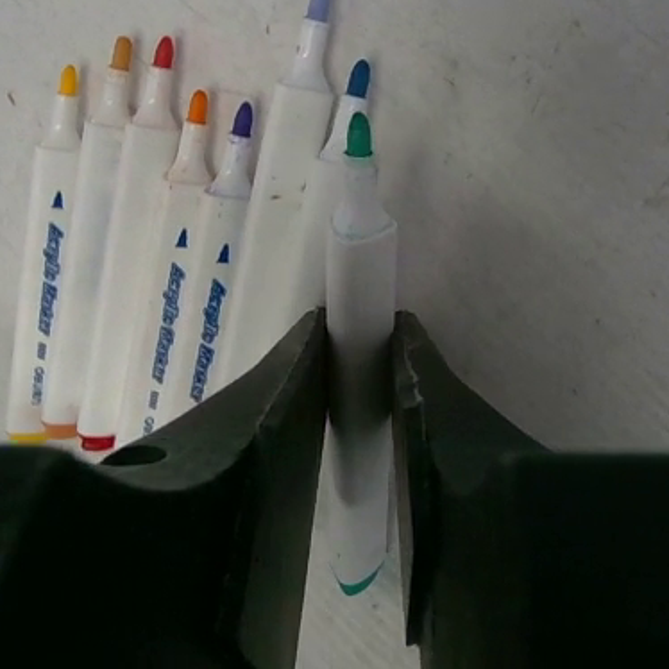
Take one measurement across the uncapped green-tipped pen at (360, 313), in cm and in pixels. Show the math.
Physical size: about 11.1 cm
Edge pixels: (358, 591), (362, 111)
Apparent size = sqrt((362 - 358)^2 + (591 - 111)^2) = 480 px
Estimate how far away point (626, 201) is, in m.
0.12
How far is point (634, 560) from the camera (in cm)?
3.2
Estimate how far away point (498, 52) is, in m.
0.13
